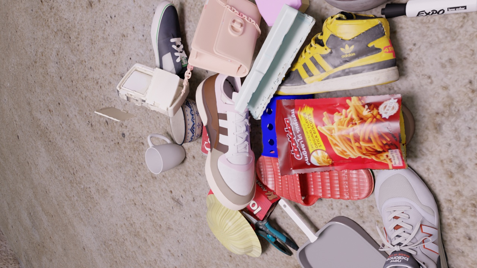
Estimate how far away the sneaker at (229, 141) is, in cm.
70.3
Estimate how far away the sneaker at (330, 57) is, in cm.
58.0
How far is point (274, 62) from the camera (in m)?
0.564
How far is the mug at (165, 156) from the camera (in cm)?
91.2
